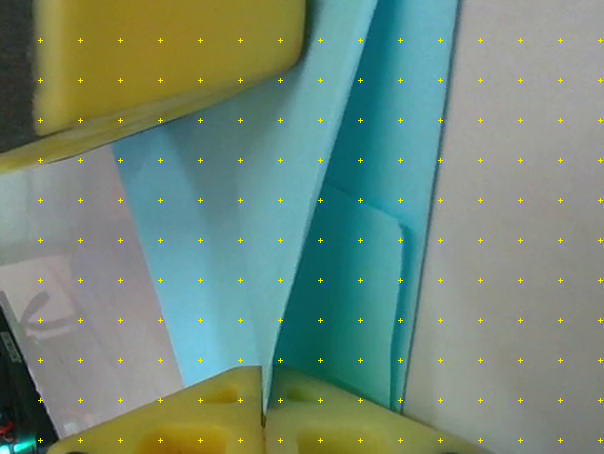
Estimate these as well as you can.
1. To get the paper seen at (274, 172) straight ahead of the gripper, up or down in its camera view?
Head up to aim at the paper seen at (274, 172).
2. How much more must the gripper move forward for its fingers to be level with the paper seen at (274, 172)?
The paper seen at (274, 172): 0.020 m.
